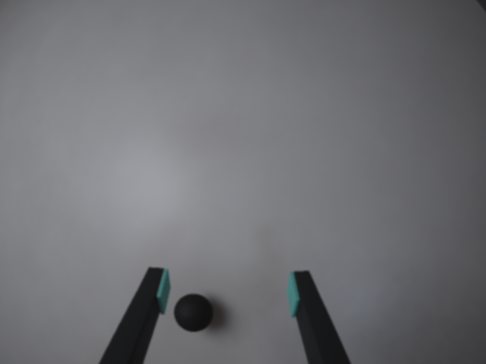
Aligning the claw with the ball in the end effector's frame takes 0.027 metres left and 0.072 metres down.
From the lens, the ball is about 0.216 metres away.
